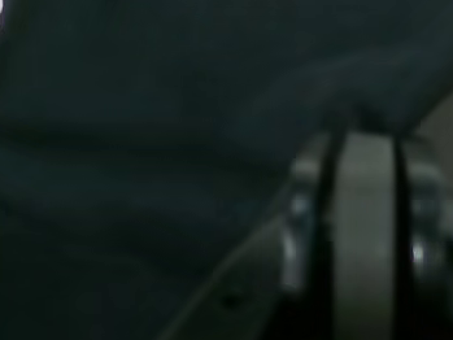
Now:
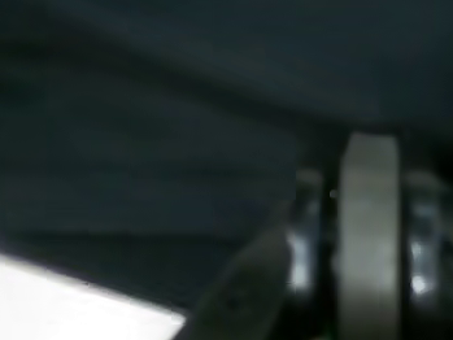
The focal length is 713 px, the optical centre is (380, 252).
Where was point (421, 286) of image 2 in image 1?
moved
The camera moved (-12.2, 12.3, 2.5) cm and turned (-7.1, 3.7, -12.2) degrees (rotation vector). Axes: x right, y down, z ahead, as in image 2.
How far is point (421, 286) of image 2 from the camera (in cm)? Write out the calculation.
In image 1: it moved, so can't triangulate
Depth by eye: about 9.4 cm
